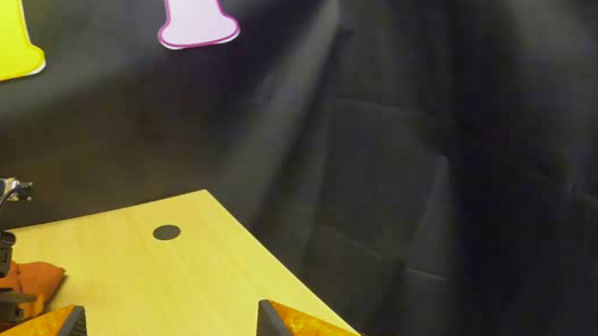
Q1. From where the camera is, is pixel column 385, row 270 the more distant one compared to pixel column 160, row 66? Format: JSON
A1. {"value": true}

Q2. If I'm looking through this camera, how far away is pixel column 319, row 55? Give it in inches. Format: JSON
A2. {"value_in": 34.3}

Q3. Does pixel column 473, row 176 lie beyond 20 inches of the camera? Format: JSON
A3. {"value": true}

Q4. Which sits closer to the camera, pixel column 138, row 277 or pixel column 448, row 207, in this frame? Format: JSON
A4. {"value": "pixel column 138, row 277"}

Q5. What distance is pixel column 57, row 225 from the camera at? Give it in inches. Format: JSON
A5. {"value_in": 25.7}

Q6. Estimate, in the real 3D scene, the distance from pixel column 473, row 176 to pixel column 160, row 66. Give it in inches. Format: JSON
A6. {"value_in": 26.7}

Q7. Between pixel column 57, row 225 and pixel column 448, row 207, how far is it? Give it in inches. Format: JSON
A7. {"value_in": 33.0}

